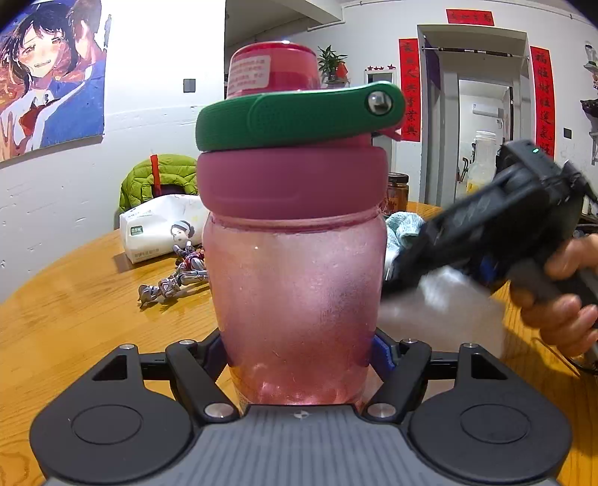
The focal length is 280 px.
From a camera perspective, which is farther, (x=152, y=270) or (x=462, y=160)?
(x=462, y=160)

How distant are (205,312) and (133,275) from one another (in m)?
0.160

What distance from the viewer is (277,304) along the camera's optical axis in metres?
0.083

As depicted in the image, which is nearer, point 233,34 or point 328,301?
point 328,301

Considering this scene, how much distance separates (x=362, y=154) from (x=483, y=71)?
3.553m

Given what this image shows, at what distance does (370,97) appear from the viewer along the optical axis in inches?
2.42

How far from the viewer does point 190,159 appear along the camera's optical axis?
55.20 inches

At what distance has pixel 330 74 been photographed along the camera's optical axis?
2419 millimetres

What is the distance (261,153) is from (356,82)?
2.988m

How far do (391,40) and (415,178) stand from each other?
1.470 metres

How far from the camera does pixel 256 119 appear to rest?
0.210 feet

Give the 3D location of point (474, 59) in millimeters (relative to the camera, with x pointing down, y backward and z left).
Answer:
(-2315, -1999, -1975)

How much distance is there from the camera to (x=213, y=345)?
0.110 meters

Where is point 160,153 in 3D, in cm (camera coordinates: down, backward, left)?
(-64.9, -138.7, 81.7)

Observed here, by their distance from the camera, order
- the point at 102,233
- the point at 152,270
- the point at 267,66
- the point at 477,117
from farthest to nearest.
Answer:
the point at 477,117 → the point at 102,233 → the point at 152,270 → the point at 267,66

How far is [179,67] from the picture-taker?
125.6 centimetres

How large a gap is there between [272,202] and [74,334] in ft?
0.938

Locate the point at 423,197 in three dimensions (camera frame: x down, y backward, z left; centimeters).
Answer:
(-67.9, -254.9, -124.4)

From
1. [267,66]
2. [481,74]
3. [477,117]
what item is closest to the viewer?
[267,66]

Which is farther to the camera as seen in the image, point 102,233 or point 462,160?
point 462,160

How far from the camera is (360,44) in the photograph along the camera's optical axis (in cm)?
214.3

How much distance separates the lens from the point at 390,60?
2059 millimetres

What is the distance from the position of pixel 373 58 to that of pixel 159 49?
2047mm
